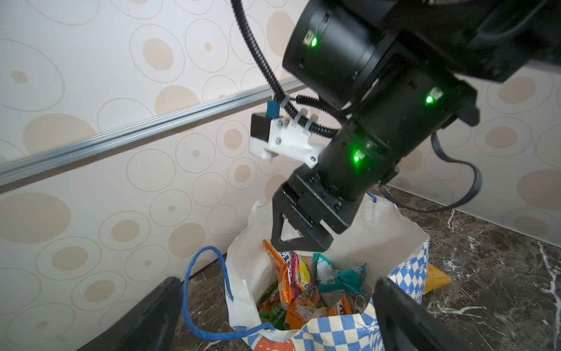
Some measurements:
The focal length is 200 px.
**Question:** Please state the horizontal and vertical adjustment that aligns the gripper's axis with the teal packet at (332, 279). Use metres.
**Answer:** 0.110 metres to the right; 0.272 metres down

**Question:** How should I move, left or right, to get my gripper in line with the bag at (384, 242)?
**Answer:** right

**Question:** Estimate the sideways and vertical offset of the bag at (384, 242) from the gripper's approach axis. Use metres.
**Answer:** 0.189 metres to the right; 0.168 metres down

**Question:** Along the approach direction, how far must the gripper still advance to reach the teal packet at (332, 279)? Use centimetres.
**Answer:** approximately 20.5 centimetres

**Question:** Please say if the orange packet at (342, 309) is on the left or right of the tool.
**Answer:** right

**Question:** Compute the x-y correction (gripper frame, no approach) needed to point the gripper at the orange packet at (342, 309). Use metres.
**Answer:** 0.106 metres to the right; 0.244 metres down

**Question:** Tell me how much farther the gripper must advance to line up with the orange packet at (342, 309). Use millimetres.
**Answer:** approximately 133 millimetres

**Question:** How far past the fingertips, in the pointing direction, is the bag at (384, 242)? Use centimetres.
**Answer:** approximately 19.8 centimetres

